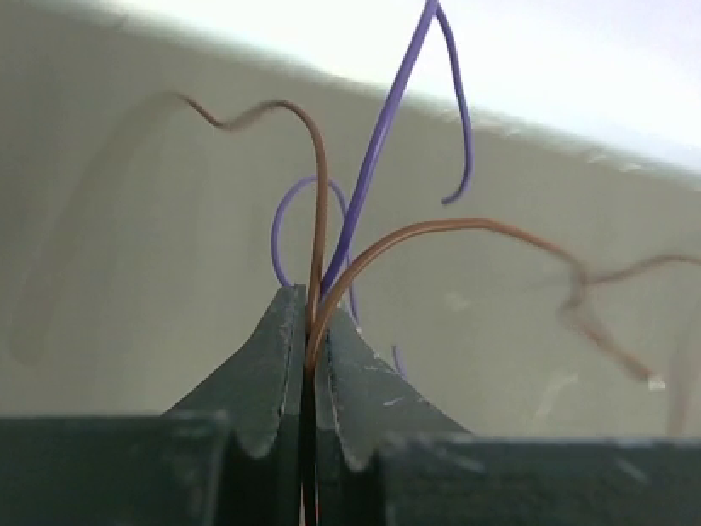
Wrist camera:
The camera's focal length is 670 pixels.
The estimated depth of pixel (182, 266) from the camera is 26 cm.
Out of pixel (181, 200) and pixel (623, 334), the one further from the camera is pixel (623, 334).
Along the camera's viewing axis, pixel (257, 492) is 4 cm out.
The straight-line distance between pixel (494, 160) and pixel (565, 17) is 8 cm.
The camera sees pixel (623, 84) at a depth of 37 cm.
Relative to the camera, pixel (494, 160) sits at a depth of 34 cm.
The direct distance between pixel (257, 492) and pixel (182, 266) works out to 23 cm.
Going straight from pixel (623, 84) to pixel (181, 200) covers 25 cm.
